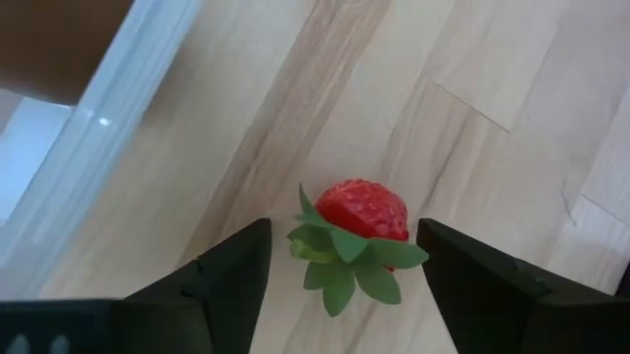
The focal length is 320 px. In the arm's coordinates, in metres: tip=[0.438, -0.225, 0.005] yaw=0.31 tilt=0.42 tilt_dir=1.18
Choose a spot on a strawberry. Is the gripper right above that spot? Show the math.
Strawberry: at (351, 225)
Where the gripper would land: (346, 236)
Error right in the image ≈ -0.004 m
Error up in the image ≈ 0.006 m
Image right, in the arm's axes = (cos(yaw), sin(yaw)) = (cos(0.31), sin(0.31)) = (0.952, 0.305)
Image up, in the arm's axes = (-sin(yaw), cos(yaw)) = (-0.305, 0.952)
Move = error right × image right + error up × image up = -0.004 × (0.952, 0.305) + 0.006 × (-0.305, 0.952) = (-0.006, 0.004) m
Target = tip + move = (0.438, -0.225) + (-0.006, 0.004) = (0.432, -0.221) m
Length of the move = √((-0.006)² + 0.004²) = 0.007 m
Lined up (within 0.02 m)? 0.007 < 0.02, so yes
